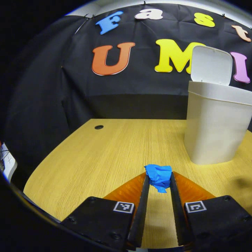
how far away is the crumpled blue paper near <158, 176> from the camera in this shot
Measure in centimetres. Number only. 12.3
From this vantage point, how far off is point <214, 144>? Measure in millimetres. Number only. 231
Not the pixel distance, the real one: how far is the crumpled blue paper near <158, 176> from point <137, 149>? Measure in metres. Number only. 0.281
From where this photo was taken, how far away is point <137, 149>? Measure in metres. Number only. 0.404
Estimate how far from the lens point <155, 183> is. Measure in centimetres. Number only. 11.8
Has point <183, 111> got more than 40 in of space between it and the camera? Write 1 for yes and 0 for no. 0
